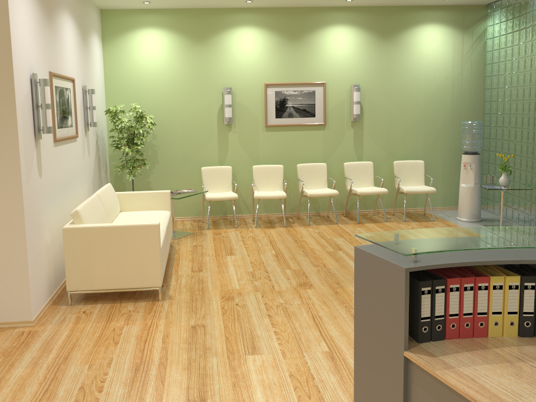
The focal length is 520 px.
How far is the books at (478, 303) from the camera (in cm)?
244.2
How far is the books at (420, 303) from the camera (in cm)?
240.4
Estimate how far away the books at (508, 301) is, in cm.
243.8
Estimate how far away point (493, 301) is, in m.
2.410
